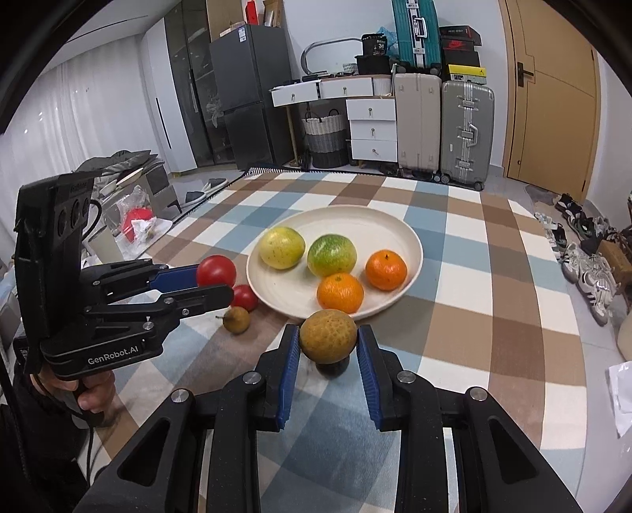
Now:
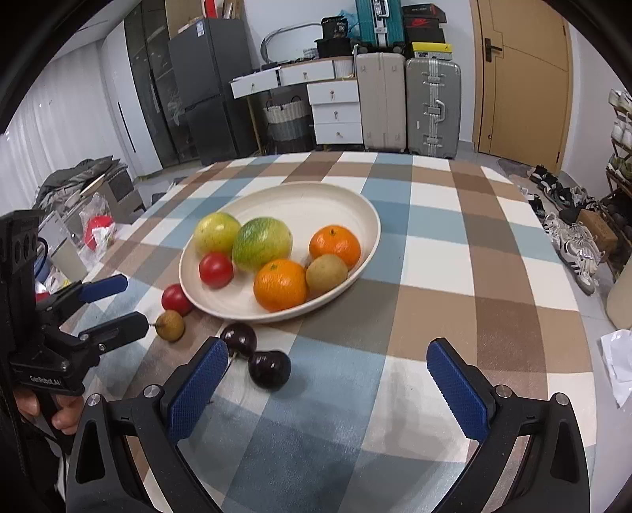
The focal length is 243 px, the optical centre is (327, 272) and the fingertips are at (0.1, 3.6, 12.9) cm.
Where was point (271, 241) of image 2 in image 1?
[340, 257]
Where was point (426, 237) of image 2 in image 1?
[457, 264]
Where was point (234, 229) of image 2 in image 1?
[299, 243]
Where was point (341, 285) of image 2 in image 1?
[391, 299]
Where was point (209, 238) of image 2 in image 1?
[278, 249]
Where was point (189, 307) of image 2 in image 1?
[253, 306]
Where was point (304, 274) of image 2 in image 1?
[361, 288]
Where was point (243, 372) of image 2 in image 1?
[306, 363]
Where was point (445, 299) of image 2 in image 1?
[470, 317]
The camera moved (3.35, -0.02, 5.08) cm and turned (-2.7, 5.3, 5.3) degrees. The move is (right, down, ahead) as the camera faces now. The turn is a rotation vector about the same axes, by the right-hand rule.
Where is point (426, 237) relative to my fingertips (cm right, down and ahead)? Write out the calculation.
In image 1: (457, 264)
Lens distortion: too large to triangulate
Estimated depth ≈ 25.9 cm
Right of the camera ≈ 11.2 cm
Down from the camera ≈ -4.1 cm
From the fingertips = (right, down, depth) - fingertips = (11.2, -4.1, 25.9) - (0.1, 3.6, 12.9) = (11.1, -7.7, 13.0) cm
Between the fingers? no
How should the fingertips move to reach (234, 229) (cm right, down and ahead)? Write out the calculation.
In image 1: (299, 243)
Lens distortion: too large to triangulate
Estimated depth ≈ 24.4 cm
Right of the camera ≈ -10.1 cm
Down from the camera ≈ -4.6 cm
From the fingertips = (right, down, depth) - fingertips = (-10.1, -4.6, 24.4) - (0.1, 3.6, 12.9) = (-10.2, -8.2, 11.5) cm
Between the fingers? no
